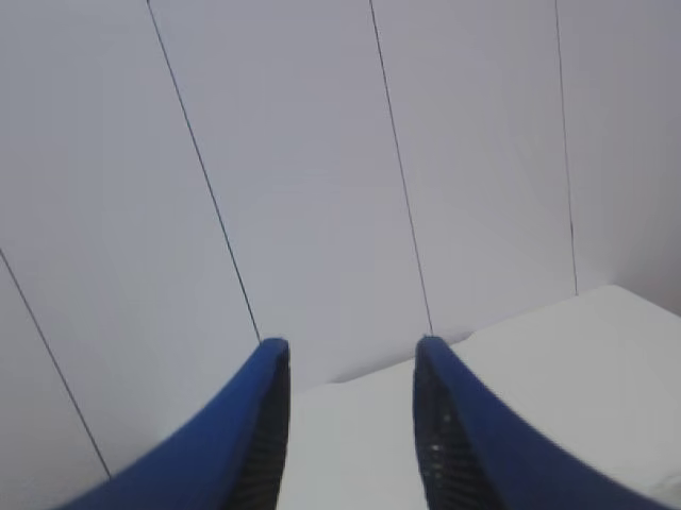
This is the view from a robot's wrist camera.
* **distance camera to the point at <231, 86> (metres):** 1.00
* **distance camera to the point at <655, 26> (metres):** 1.18
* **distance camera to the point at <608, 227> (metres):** 1.33
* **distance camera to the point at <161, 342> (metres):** 1.13
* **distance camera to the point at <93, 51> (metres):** 0.93
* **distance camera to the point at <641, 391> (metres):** 1.02
